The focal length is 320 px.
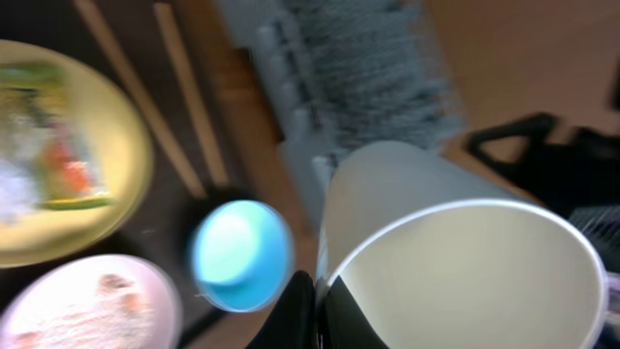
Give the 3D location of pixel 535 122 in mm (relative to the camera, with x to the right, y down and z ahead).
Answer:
(187, -44, 262)

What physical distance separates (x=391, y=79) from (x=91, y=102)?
52.7 cm

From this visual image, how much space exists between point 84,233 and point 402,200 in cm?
30.6

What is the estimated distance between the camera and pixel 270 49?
1.371 feet

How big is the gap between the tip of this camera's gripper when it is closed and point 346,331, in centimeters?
3.5

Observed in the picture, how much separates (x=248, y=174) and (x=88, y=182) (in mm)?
187

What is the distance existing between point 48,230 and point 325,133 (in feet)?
0.990

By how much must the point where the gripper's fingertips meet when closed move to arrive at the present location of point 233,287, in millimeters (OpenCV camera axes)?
(-91, 98, 272)

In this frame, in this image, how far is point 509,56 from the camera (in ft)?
2.364

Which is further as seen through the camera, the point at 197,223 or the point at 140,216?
the point at 197,223

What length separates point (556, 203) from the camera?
0.250 metres

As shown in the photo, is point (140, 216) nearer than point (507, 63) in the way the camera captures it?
Yes

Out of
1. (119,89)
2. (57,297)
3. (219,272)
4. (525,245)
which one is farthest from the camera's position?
(219,272)

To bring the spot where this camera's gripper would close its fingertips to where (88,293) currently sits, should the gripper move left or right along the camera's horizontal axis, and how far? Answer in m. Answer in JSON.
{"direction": "left", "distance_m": 0.193}

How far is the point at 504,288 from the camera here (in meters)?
0.120

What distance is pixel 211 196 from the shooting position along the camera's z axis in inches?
14.97

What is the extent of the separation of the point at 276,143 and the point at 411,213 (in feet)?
1.345

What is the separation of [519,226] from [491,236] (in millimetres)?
13

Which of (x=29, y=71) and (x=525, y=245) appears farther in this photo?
(x=29, y=71)

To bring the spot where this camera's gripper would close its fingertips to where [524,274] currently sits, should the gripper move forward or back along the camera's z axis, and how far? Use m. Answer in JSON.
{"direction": "forward", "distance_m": 0.021}

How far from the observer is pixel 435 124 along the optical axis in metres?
0.752

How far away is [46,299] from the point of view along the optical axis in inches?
9.60

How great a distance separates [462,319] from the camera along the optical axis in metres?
0.125

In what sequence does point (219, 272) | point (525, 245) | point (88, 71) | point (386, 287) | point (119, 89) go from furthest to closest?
point (219, 272)
point (119, 89)
point (88, 71)
point (386, 287)
point (525, 245)

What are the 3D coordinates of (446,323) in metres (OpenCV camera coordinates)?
(0.054, 0.060, 0.127)

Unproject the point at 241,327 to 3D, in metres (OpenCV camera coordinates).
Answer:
(-0.085, 0.183, 0.378)

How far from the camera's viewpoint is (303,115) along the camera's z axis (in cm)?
42.8
